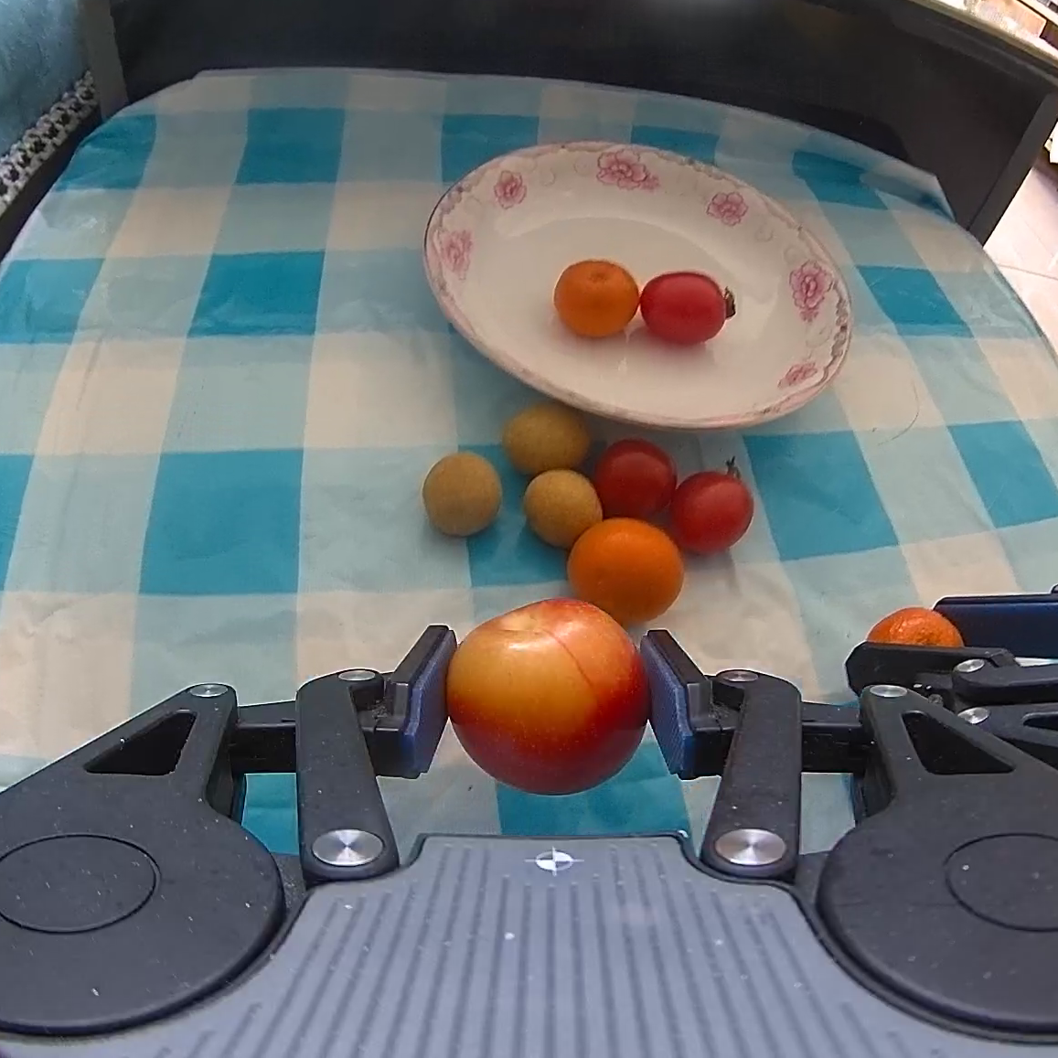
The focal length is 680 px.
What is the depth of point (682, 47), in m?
0.332
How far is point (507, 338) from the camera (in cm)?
26.2
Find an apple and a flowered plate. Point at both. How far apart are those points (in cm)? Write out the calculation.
Apple: pixel (547, 684), depth ~ 12.2 cm
Flowered plate: pixel (537, 209), depth ~ 31.0 cm
Gap across the image ~ 17.1 cm
Depth gap = 31.0 - 12.2 = 18.8 cm
Straight-line distance = sqrt(gap across the image**2 + depth gap**2) = sqrt(17.1**2 + 18.8**2) = 25.4 cm
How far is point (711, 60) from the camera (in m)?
0.340
